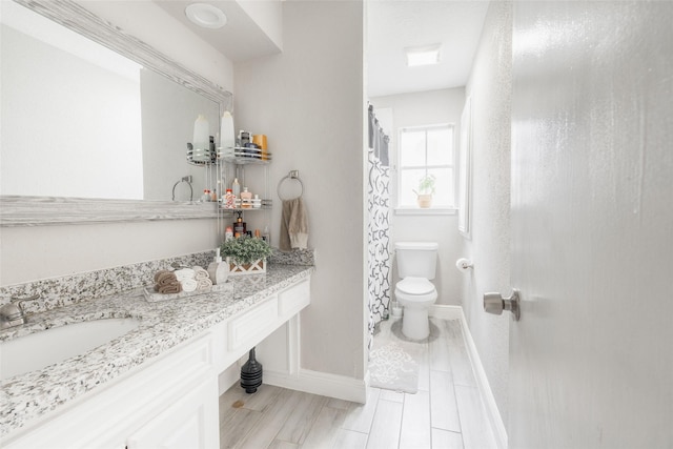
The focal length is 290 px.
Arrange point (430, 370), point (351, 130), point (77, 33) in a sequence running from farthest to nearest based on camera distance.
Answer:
point (430, 370), point (351, 130), point (77, 33)

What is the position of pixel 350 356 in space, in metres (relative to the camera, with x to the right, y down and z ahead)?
(0.09, 0.82, 1.78)

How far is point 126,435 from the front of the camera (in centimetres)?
72

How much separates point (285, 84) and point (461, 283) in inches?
101

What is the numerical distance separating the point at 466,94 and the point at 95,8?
9.50ft

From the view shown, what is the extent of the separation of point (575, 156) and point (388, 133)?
2918 millimetres

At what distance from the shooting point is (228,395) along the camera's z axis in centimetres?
182

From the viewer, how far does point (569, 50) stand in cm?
42

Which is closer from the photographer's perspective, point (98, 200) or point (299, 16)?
point (98, 200)

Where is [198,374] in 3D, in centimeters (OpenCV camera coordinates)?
(-47, 51, 97)

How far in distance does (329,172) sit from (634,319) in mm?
1594

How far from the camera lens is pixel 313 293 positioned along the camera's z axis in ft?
6.05

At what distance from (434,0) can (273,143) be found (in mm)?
1369

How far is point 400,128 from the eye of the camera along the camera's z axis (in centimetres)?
325

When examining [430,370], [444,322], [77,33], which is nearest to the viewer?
[77,33]

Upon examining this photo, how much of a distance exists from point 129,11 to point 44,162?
81 cm

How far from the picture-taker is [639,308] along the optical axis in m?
0.29

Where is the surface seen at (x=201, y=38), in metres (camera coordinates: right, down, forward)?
(-0.80, -1.10, 1.69)

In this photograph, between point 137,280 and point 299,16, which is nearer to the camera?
point 137,280

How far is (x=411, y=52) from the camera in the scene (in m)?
2.37

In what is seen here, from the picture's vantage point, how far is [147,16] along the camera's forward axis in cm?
139

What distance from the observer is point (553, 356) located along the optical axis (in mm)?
479
